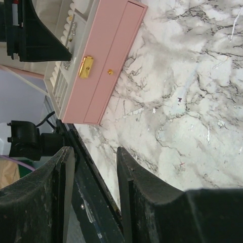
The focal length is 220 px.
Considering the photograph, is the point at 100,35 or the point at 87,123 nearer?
the point at 100,35

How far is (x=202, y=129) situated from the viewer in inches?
9.77

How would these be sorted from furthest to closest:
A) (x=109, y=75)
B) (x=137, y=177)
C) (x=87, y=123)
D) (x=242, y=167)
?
(x=87, y=123) > (x=109, y=75) > (x=242, y=167) > (x=137, y=177)

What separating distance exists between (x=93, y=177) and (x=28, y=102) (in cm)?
47.8

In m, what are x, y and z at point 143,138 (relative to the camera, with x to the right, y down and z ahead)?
(0.032, 0.025, 0.328)

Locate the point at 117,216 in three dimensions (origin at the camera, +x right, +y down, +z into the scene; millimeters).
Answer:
(-7, 163, 378)

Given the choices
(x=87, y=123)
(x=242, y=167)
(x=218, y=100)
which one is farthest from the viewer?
(x=87, y=123)

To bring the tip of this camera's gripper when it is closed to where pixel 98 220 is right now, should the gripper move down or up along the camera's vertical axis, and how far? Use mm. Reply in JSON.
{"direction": "down", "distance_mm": 171}

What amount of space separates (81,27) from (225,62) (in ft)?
0.757

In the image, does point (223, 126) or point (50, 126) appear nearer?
point (223, 126)

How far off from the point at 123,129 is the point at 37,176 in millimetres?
286

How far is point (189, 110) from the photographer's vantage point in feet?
0.867

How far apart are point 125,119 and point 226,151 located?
17.7cm

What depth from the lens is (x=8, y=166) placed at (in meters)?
0.901

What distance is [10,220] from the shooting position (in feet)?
0.155

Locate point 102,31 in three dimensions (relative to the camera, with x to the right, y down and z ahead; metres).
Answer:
(-0.028, -0.135, 0.329)

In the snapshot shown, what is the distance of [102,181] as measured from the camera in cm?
42.7

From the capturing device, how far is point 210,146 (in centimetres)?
23.8

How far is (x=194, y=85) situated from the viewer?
262 mm

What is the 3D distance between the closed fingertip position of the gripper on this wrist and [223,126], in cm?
14.5

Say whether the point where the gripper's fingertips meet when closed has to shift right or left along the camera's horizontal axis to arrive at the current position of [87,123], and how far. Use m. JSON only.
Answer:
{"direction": "left", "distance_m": 0.049}

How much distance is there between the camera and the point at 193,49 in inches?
10.44

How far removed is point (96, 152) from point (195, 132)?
238 millimetres

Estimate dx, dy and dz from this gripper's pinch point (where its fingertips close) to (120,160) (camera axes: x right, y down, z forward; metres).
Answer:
(0.017, 0.000, -0.033)

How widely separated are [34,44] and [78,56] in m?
0.072

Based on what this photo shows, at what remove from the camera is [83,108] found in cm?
40.0

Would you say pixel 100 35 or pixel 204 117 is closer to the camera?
pixel 204 117
